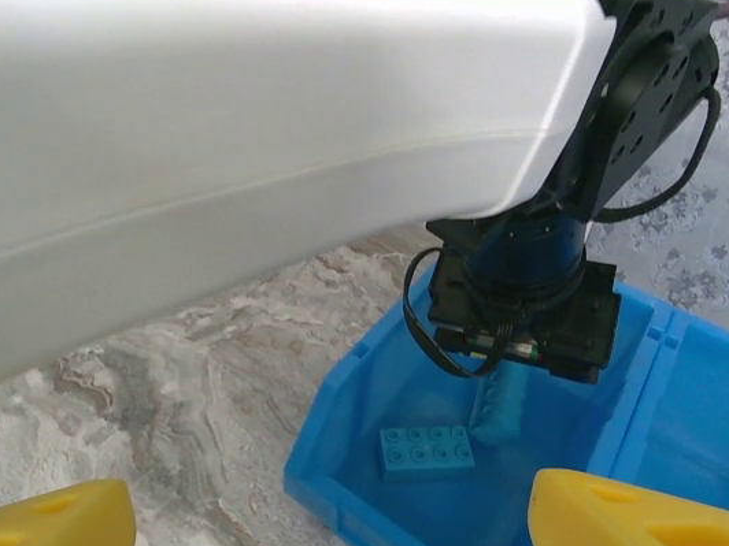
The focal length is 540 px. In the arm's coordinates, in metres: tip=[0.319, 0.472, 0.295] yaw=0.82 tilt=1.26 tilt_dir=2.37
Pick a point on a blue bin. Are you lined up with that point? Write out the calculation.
Blue bin: at (452, 537)
Going straight down, the gripper lands: below the image
Error right in the image ≈ 0.096 m
Error up in the image ≈ 0.106 m
Image right, in the arm's axes = (cos(yaw), sin(yaw)) = (cos(0.82), sin(0.82)) = (0.682, 0.731)
Image up, in the arm's axes = (-sin(yaw), cos(yaw)) = (-0.731, 0.682)
Move = error right * image right + error up * image up = 0.096 * (0.682, 0.731) + 0.106 * (-0.731, 0.682) = (-0.012, 0.142) m
Target = tip + move = (0.319, 0.472) + (-0.012, 0.142) = (0.307, 0.614) m
Distance to move = sqrt((-0.012)^2 + 0.142^2) = 0.143 m
Lined up (within 0.02 m)? 0.143 >= 0.02, so no
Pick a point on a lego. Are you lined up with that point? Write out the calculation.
Lego: at (415, 453)
Going straight down, the gripper lands: below the image
Error right in the image ≈ 0.073 m
Error up in the image ≈ 0.155 m
Image right, in the arm's axes = (cos(yaw), sin(yaw)) = (cos(0.82), sin(0.82)) = (0.682, 0.731)
Image up, in the arm's axes = (-sin(yaw), cos(yaw)) = (-0.731, 0.682)
Move = error right * image right + error up * image up = 0.073 * (0.682, 0.731) + 0.155 * (-0.731, 0.682) = (-0.064, 0.159) m
Target = tip + move = (0.319, 0.472) + (-0.064, 0.159) = (0.255, 0.631) m
Distance to move = sqrt((-0.064)^2 + 0.159^2) = 0.171 m
Lined up (within 0.02 m)? 0.171 >= 0.02, so no
